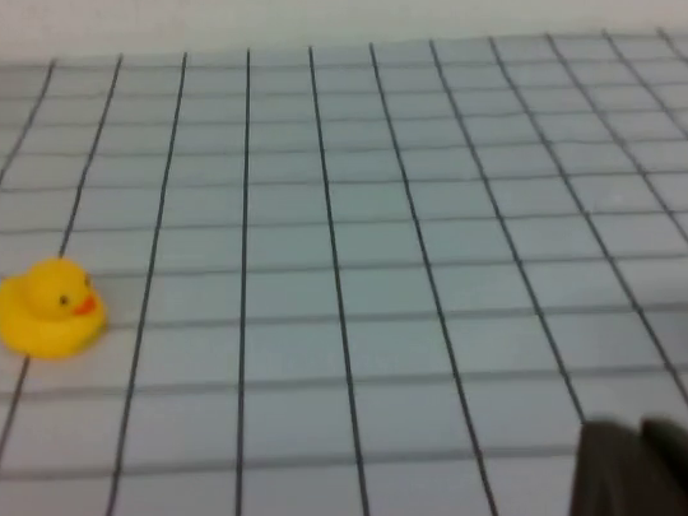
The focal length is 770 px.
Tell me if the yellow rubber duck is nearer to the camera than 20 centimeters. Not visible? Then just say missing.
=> no
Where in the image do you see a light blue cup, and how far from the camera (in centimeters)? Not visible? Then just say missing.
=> missing
